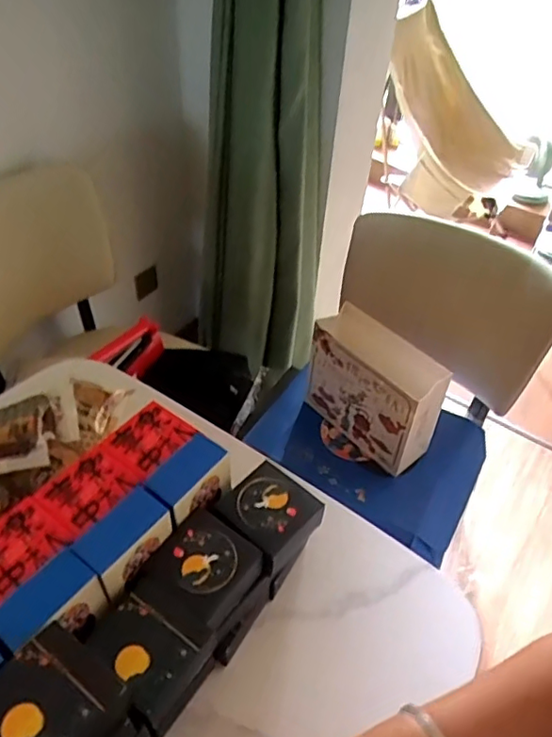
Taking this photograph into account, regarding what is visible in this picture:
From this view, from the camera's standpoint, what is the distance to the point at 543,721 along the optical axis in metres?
0.380

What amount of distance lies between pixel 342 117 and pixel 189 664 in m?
2.497

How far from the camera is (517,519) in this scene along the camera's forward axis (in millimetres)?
1561

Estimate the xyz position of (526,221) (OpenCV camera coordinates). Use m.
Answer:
(1.017, -0.595, 2.331)

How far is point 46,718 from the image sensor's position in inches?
16.56

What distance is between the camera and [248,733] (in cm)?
57.6

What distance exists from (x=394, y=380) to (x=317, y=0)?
853mm

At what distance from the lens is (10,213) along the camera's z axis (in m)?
1.176

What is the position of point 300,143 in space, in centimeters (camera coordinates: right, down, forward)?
(5.9, -53.3, 136.1)

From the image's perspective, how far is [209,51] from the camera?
1315mm

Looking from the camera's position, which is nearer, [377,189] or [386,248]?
[386,248]

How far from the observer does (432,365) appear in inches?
38.87

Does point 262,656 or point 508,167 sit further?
point 508,167

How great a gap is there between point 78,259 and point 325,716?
1.034m

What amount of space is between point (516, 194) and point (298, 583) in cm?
214.8

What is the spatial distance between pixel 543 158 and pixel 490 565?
170.1 centimetres

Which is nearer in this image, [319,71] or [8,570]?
[8,570]

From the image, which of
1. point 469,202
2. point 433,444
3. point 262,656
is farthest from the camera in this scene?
point 469,202

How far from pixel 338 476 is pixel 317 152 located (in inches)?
32.25

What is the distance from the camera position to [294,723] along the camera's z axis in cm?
58.7

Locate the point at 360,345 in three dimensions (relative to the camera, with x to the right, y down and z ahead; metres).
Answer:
(0.151, -0.041, 1.028)

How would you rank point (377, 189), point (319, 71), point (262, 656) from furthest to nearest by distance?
point (377, 189), point (319, 71), point (262, 656)

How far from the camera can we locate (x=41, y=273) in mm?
1274
